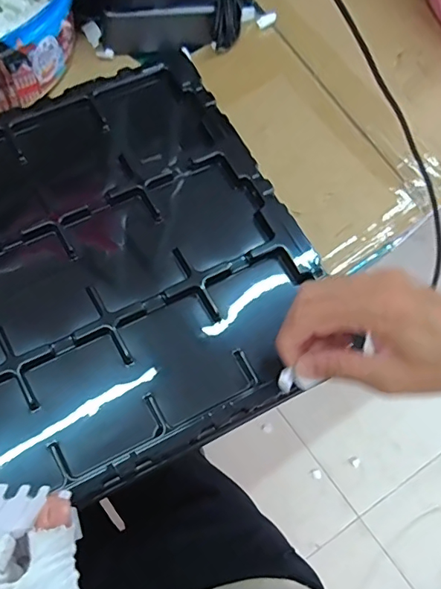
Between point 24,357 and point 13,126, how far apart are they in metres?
0.217

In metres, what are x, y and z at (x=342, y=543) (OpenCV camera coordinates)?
(0.282, 0.591, 1.087)

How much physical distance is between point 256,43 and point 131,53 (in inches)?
5.86

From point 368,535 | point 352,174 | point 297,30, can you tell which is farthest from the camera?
point 368,535

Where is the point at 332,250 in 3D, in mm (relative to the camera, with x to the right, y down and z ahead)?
(112, -37, 540)

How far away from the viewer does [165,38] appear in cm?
63.8

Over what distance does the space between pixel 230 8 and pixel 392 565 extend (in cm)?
112.2

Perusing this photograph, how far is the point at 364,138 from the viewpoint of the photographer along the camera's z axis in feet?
1.998

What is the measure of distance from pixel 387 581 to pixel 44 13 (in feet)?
4.014

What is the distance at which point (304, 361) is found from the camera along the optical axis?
0.347 m

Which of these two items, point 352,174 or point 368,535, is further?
point 368,535

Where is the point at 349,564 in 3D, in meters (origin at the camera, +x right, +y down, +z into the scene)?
(0.296, 0.632, 1.065)

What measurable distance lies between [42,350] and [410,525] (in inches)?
42.76

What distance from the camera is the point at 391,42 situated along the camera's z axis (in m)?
0.673

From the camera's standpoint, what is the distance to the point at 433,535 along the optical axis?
1121mm

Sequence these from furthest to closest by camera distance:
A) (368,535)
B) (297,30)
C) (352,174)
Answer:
(368,535) > (297,30) > (352,174)

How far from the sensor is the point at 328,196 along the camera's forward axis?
0.577m

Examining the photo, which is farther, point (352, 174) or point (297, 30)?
point (297, 30)

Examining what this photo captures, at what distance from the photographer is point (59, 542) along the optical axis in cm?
25.6

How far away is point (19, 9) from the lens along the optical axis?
0.582 meters

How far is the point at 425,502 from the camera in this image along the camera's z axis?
1143mm

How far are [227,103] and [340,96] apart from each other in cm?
13.0
